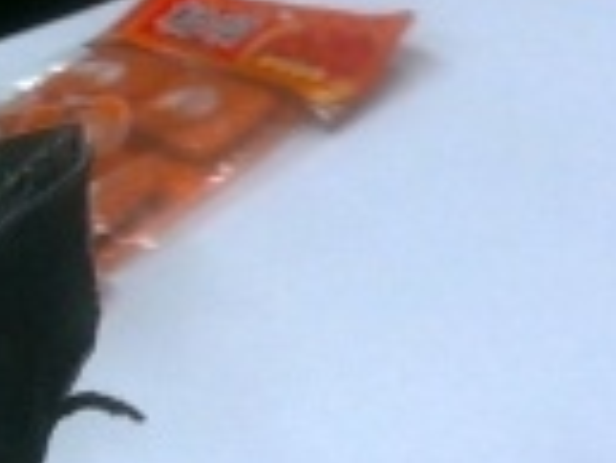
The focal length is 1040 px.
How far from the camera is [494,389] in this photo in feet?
1.187

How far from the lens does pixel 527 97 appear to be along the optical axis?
51.6cm

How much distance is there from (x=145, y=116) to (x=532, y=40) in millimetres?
215

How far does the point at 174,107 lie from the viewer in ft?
1.675

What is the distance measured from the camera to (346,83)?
1.720 ft

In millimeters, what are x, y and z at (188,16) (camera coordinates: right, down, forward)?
(-71, -130, 622)

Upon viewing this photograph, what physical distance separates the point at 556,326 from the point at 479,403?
1.84 inches

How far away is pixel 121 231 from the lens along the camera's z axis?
45.3 centimetres

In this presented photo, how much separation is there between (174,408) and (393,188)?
0.487 feet

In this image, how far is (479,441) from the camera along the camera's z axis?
13.59 inches

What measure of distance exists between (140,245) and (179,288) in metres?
0.035

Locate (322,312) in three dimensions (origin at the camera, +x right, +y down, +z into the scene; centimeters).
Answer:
(0.6, 3.1, 40.9)

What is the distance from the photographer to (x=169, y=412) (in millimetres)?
378

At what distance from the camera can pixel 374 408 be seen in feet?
1.194

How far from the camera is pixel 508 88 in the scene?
524 mm

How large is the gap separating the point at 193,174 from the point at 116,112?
0.065m

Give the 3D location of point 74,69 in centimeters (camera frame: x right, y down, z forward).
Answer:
(-12.3, -8.7, 55.6)
